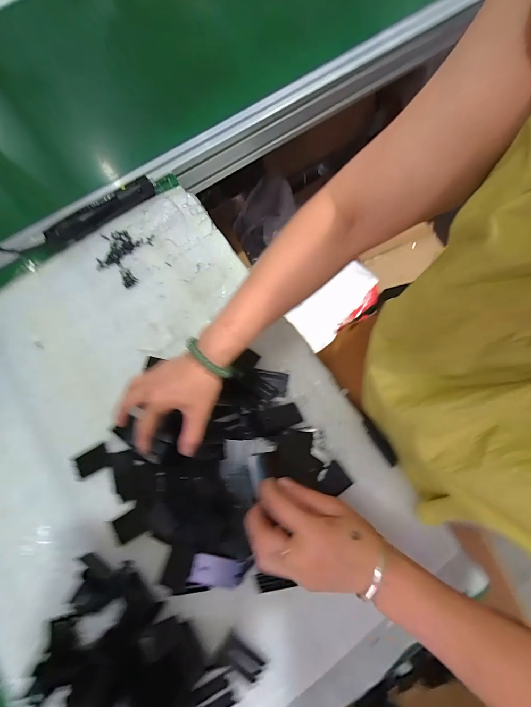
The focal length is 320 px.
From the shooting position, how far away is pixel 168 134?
3.984 feet

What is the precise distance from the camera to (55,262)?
0.539 m

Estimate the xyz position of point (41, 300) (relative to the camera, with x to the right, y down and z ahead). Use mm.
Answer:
(-358, -85, 514)

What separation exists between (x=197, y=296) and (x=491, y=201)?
0.414 metres

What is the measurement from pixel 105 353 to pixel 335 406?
35.8 centimetres

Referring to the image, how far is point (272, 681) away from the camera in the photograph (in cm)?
38.0

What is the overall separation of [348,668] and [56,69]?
1326 mm

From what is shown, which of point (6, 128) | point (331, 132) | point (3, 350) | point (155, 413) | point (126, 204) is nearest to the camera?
point (155, 413)

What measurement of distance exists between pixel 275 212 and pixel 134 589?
118.4 centimetres

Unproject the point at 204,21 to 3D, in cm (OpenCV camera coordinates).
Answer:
(-21.4, -115.6, 112.0)

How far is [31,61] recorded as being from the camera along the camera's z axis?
77.8 centimetres

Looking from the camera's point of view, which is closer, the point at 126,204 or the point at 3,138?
the point at 126,204

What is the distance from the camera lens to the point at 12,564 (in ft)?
1.413

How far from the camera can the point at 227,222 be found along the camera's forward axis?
1225 millimetres

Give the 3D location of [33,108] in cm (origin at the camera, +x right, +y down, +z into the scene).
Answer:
(-62.3, -66.0, 86.6)

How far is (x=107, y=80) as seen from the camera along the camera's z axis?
0.895 metres

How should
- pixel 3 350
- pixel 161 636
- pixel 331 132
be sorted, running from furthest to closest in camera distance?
pixel 331 132 → pixel 3 350 → pixel 161 636

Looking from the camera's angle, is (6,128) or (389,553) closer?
(389,553)

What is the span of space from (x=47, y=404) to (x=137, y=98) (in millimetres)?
1034

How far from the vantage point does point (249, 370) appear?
477mm

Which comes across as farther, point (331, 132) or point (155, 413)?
point (331, 132)

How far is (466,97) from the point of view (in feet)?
0.615

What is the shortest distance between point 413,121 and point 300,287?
6.20 inches
